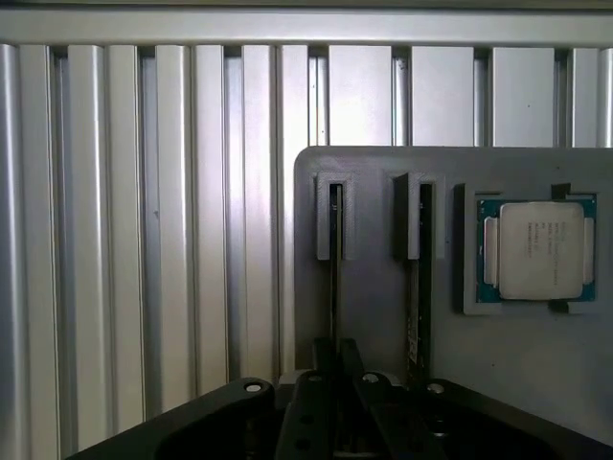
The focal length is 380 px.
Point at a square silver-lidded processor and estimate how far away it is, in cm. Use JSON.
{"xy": [541, 232], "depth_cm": 15.8}
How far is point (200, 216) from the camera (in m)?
0.178
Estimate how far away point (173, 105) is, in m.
0.176
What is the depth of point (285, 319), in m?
0.178
